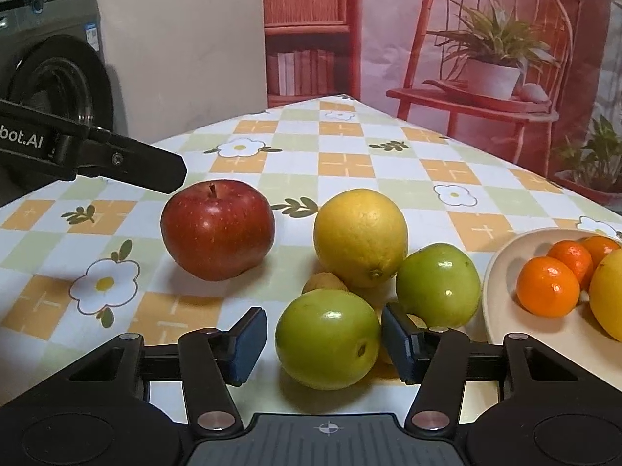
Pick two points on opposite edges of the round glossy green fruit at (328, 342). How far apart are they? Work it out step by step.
True size ≈ 4.4 cm
Endpoints: (328, 289), (328, 390)
Apparent size = 390 - 289 = 101 px
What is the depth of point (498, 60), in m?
0.712
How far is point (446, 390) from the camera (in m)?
0.066
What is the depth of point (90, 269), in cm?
22.8
